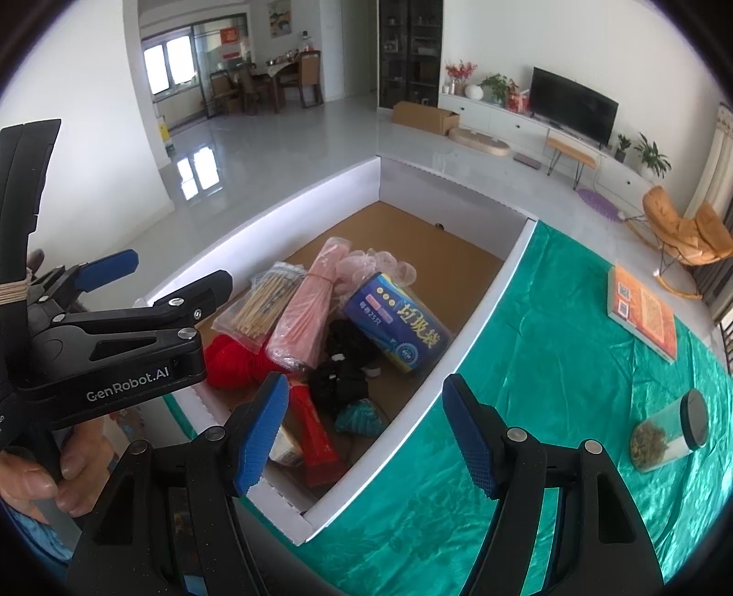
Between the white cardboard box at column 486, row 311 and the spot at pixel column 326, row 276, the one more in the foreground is the white cardboard box at column 486, row 311.
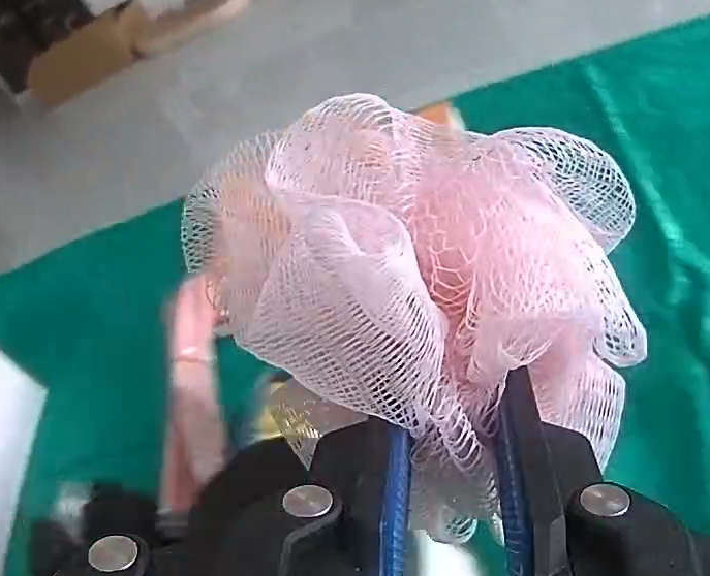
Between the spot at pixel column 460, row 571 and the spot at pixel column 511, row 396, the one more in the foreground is the spot at pixel column 511, row 396.
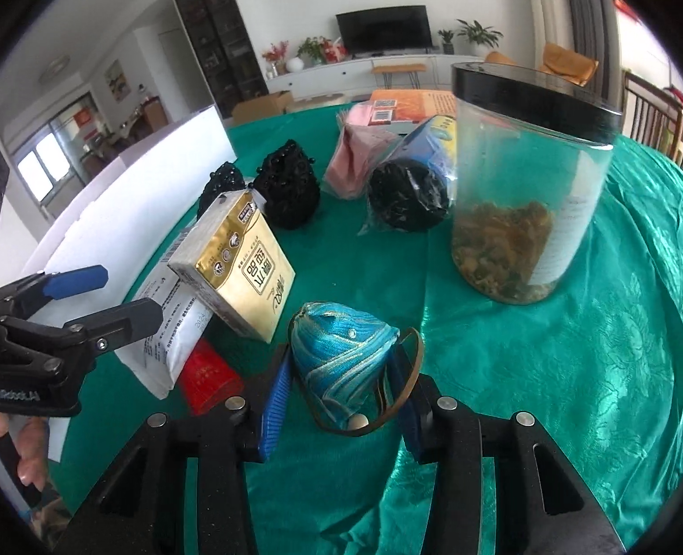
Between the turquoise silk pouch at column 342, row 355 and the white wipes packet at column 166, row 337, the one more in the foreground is the turquoise silk pouch.
